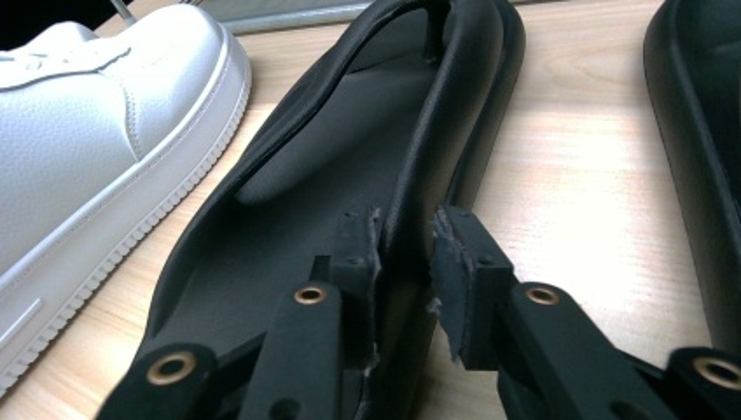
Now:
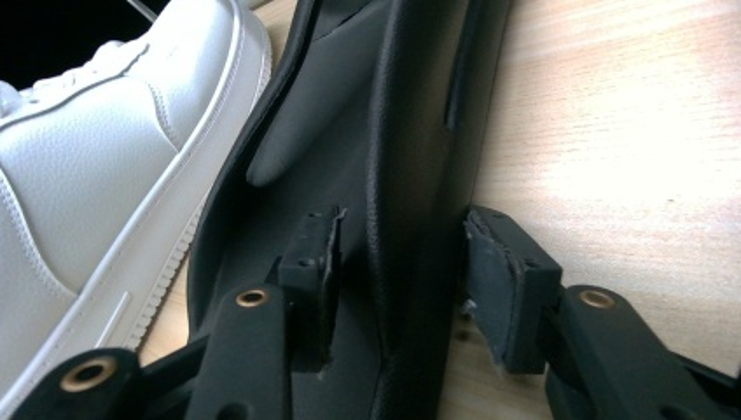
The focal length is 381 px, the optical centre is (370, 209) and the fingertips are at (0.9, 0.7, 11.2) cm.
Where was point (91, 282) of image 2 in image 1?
[2, 281]
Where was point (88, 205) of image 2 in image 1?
[23, 198]
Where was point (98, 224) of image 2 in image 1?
[29, 220]
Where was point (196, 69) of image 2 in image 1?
[176, 84]
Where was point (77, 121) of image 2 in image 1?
[36, 108]
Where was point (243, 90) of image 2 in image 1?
[217, 115]
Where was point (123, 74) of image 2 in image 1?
[97, 71]
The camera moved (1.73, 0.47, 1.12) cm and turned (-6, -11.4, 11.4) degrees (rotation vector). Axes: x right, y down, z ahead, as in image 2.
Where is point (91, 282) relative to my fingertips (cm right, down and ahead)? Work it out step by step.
Same point in image 1: (2, 281)
Lens distortion: small
Without the rotation = (2, 281) rotated by (6, 11.4, -11.4) degrees = (145, 286)
Disparity in x = 145 - 91 = 54 px
Pixels from centre = 145 - 370 = -225 px
Depth = (focal length × move right - pixels from centre × move ahead) / disparity = (381 × 1.73 - (-225) × 1.12) / 54 = (659.13 - (-252)) / 54 = 911.13 / 54 = 16.9 cm
Right of the camera = (x - centre x) × depth / focal length = (91 - 370) × 16.9 / 381 = -12.4 cm
Down from the camera = (y - centre y) × depth / focal length = (282 - 209) × 16.9 / 381 = 3.2 cm
From the fingertips = (right, down, depth) - fingertips = (-12.4, 3.2, 16.9) - (0.9, 0.7, 11.2) = (-13.3, 2.5, 5.7) cm
If I closed now, would that point be between the fingertips? no
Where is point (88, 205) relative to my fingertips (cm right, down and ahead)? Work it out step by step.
Same point in image 1: (23, 198)
Lens distortion: small
Without the rotation = (23, 198) rotated by (6, 11.4, -11.4) degrees = (142, 215)
Disparity in x = 142 - 88 = 54 px
Pixels from centre = 142 - 370 = -228 px
Depth = (focal length × move right - pixels from centre × move ahead) / disparity = (381 × 1.73 - (-228) × 1.12) / 54 = (659.13 - (-255.36)) / 54 = 914.49 / 54 = 16.9 cm
Right of the camera = (x - centre x) × depth / focal length = (88 - 370) × 16.9 / 381 = -12.5 cm
Down from the camera = (y - centre y) × depth / focal length = (205 - 209) × 16.9 / 381 = -0.2 cm
From the fingertips = (right, down, depth) - fingertips = (-12.5, -0.2, 16.9) - (0.9, 0.7, 11.2) = (-13.4, -0.9, 5.7) cm
If I closed now, would that point be between the fingertips? no
